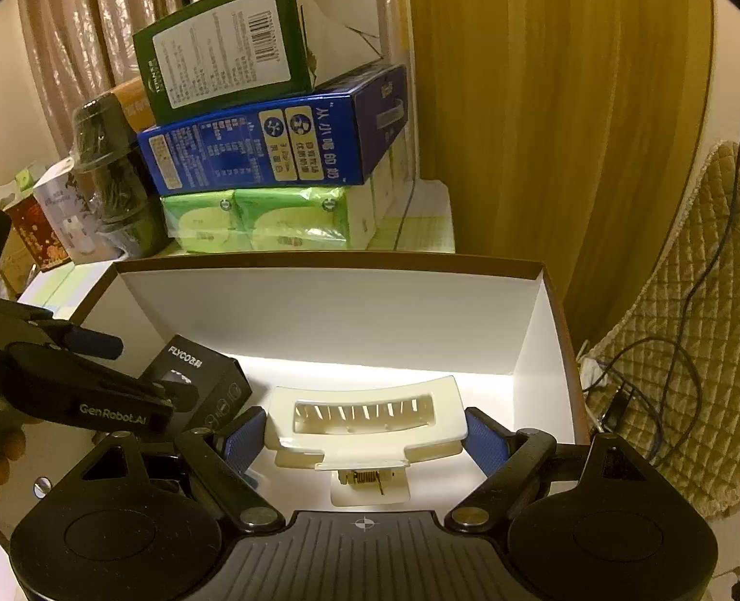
the point at (70,437) distance from viewpoint - 0.200 m
lens-to-point at (330,406) distance - 0.134 m
measured depth of the point at (343,341) - 0.277 m
which farther the point at (537,289) vs the point at (216,316) - the point at (216,316)
